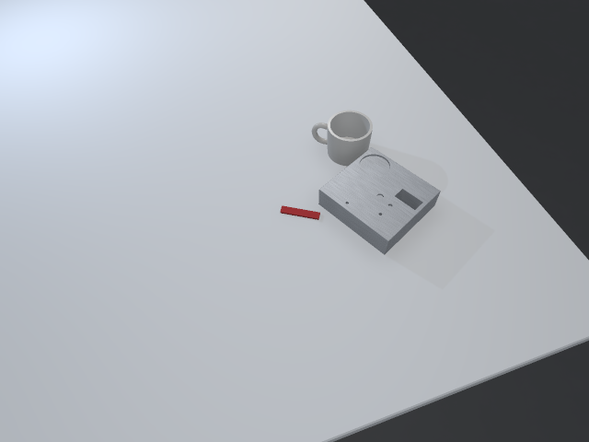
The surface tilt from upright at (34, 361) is 90 deg.
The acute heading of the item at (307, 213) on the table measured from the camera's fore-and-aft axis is 74 deg.
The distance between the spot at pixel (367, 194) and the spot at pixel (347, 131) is 0.172m.
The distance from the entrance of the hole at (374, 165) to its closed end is 0.004m.
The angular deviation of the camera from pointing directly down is 35 deg.
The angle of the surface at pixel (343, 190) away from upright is 90 deg.
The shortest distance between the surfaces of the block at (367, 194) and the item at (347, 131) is 0.008m.
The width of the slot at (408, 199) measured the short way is 0.021m.
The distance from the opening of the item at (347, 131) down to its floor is 0.059m.
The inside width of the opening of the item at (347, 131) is 0.069m.
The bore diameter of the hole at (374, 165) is 0.052m.
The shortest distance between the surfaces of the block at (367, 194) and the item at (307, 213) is 0.013m.
